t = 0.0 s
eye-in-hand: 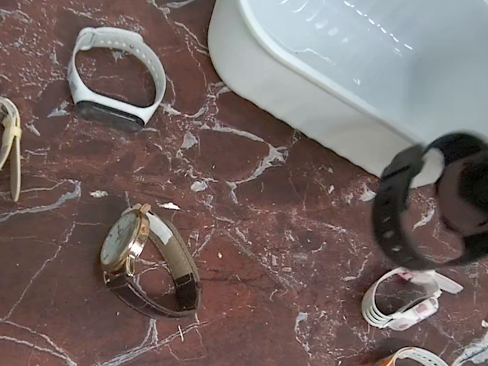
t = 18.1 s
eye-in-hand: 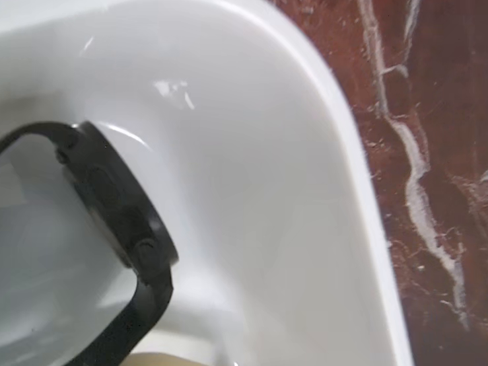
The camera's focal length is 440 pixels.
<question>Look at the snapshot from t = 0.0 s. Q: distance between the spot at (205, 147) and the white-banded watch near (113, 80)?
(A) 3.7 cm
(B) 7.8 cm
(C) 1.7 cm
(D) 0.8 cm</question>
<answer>B</answer>
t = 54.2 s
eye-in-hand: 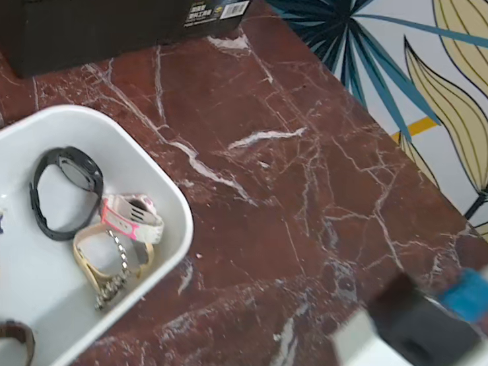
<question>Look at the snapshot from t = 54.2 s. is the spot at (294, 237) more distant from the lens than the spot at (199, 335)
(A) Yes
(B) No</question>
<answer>A</answer>
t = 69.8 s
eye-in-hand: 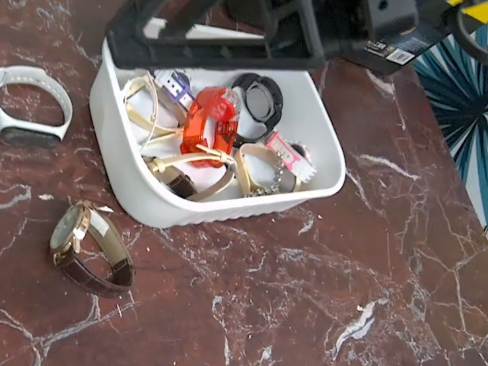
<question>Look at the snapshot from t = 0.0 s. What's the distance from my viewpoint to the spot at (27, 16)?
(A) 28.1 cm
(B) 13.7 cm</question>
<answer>A</answer>
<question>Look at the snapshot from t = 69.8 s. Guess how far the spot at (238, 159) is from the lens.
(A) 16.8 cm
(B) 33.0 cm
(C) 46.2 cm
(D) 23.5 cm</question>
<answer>C</answer>
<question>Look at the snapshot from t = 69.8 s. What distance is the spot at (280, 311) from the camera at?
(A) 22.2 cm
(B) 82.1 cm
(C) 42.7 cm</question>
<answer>C</answer>
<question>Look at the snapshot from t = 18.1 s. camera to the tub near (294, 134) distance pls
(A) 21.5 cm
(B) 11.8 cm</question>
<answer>B</answer>
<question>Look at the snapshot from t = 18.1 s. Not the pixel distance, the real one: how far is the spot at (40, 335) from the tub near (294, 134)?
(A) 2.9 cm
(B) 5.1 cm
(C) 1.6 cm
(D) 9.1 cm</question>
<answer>D</answer>
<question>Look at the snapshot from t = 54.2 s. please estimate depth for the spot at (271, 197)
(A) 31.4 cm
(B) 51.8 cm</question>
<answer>B</answer>
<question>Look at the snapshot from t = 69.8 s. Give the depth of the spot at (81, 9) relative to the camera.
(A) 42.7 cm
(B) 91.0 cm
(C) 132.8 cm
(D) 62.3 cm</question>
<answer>A</answer>
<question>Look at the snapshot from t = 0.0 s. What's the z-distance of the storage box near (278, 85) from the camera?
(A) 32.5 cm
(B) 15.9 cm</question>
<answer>A</answer>
